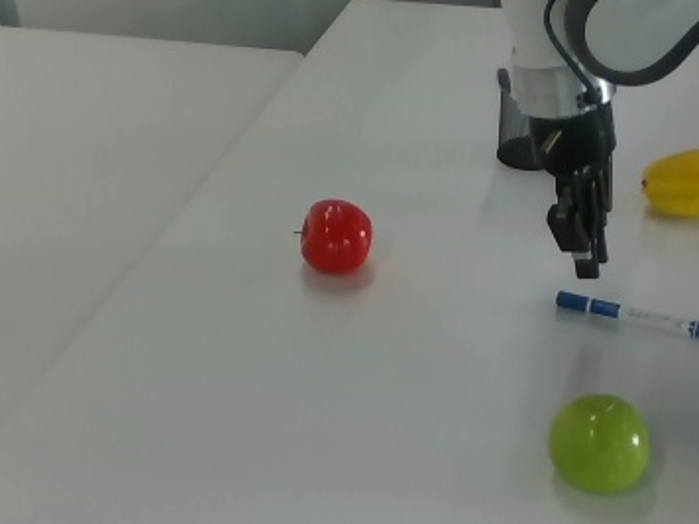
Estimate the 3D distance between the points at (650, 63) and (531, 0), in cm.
14.0
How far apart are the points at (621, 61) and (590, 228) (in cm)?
24.0
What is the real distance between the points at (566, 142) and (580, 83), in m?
0.059
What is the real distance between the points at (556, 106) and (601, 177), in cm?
11.0
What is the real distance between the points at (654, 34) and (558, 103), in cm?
15.9
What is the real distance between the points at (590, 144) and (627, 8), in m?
0.196
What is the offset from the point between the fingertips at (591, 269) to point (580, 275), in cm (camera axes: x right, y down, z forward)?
-1.7, 0.7, -2.1
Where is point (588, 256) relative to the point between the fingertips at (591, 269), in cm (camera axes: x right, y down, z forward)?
-1.3, -1.1, -3.8
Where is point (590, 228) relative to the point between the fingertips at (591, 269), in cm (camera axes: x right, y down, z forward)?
-1.6, -3.6, -5.3
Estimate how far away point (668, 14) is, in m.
0.886
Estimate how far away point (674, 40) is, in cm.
89.6
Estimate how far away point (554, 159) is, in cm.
108.8
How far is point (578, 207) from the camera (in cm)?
110.9
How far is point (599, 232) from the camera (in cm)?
116.7
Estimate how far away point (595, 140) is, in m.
1.072
